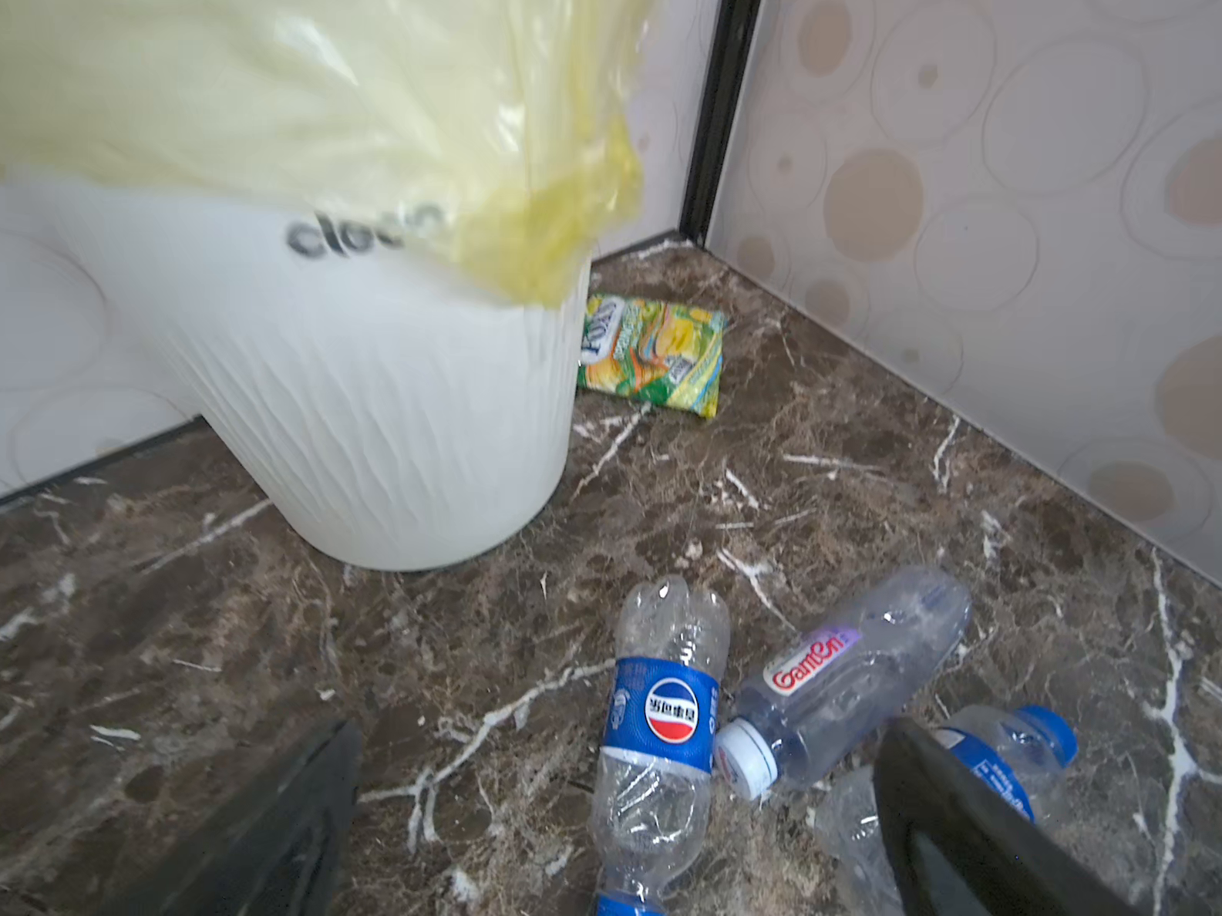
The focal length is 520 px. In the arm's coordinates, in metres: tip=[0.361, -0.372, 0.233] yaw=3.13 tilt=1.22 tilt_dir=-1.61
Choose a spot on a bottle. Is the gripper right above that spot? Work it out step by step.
Bottle: at (650, 802)
Spot straight below the gripper: (572, 891)
Error right in the image: about 0.034 m
Error up in the image: about 0.027 m
Image right, in the arm's axes = (cos(yaw), sin(yaw)) = (cos(3.13), sin(3.13)) = (-1.000, 0.012)
Image up, in the arm's axes = (-sin(yaw), cos(yaw)) = (-0.012, -1.000)
Move = error right * image right + error up * image up = 0.034 * (-1.000, 0.012) + 0.027 * (-0.012, -1.000) = (-0.034, -0.027) m
New position = tip + move = (0.361, -0.372) + (-0.034, -0.027) = (0.327, -0.399) m
Distance to move = sqrt((-0.034)^2 + (-0.027)^2) = 0.043 m
Lined up (within 0.02 m)? 0.043 >= 0.02, so no
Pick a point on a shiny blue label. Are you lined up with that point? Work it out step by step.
Shiny blue label: at (665, 698)
Spot straight below the gripper: (572, 891)
Error right in the image: about 0.041 m
Error up in the image: about 0.065 m
Image right, in the arm's axes = (cos(yaw), sin(yaw)) = (cos(3.13), sin(3.13)) = (-1.000, 0.012)
Image up, in the arm's axes = (-sin(yaw), cos(yaw)) = (-0.012, -1.000)
Move = error right * image right + error up * image up = 0.041 * (-1.000, 0.012) + 0.065 * (-0.012, -1.000) = (-0.042, -0.065) m
New position = tip + move = (0.361, -0.372) + (-0.042, -0.065) = (0.319, -0.437) m
Distance to move = sqrt((-0.042)^2 + (-0.065)^2) = 0.077 m
Lined up (within 0.02 m)? 0.077 >= 0.02, so no
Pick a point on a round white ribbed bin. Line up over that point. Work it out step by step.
Round white ribbed bin: at (383, 390)
Spot straight below the gripper: (572, 891)
Error right in the image: about -0.093 m
Error up in the image: about 0.143 m
Image right, in the arm's axes = (cos(yaw), sin(yaw)) = (cos(3.13), sin(3.13)) = (-1.000, 0.012)
Image up, in the arm's axes = (-sin(yaw), cos(yaw)) = (-0.012, -1.000)
Move = error right * image right + error up * image up = -0.093 * (-1.000, 0.012) + 0.143 * (-0.012, -1.000) = (0.091, -0.144) m
New position = tip + move = (0.361, -0.372) + (0.091, -0.144) = (0.452, -0.516) m
Distance to move = sqrt(0.091^2 + (-0.144)^2) = 0.170 m
Lined up before moving (within 0.02 m)? 0.170 >= 0.02, so no
